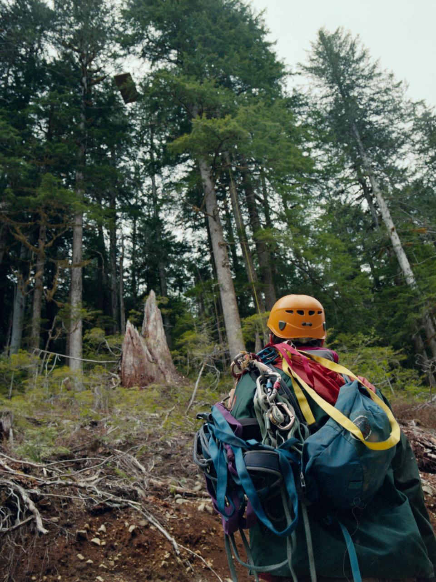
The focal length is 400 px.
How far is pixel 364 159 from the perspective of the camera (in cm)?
1897

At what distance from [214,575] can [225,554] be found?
11.9 inches

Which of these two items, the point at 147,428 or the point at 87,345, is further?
the point at 87,345

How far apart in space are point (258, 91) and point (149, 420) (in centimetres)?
1575

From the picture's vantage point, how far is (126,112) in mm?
21359

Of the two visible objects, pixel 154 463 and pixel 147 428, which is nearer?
pixel 154 463

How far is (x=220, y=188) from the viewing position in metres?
16.2

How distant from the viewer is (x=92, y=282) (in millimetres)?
23859

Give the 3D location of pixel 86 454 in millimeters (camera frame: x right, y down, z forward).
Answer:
(-1658, 2058, 5012)

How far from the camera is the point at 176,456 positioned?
552cm

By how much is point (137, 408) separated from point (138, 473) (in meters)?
2.71

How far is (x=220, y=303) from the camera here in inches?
742

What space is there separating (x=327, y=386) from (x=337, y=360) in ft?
0.97

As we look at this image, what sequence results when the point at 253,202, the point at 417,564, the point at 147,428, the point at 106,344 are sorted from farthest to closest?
the point at 253,202
the point at 106,344
the point at 147,428
the point at 417,564

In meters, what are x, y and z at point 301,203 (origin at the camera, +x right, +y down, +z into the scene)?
(3.08, -3.19, 14.64)

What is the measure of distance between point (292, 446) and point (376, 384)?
855 centimetres

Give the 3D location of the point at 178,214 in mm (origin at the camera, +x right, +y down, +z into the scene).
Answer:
(-1744, -3339, 17500)

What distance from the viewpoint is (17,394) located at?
1170 cm

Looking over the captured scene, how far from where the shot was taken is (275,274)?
17.4m

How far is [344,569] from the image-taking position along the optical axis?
181cm

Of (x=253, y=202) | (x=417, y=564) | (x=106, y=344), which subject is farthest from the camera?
(x=253, y=202)

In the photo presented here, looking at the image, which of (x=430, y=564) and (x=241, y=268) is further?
(x=241, y=268)

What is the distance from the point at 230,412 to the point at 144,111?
16.6 metres
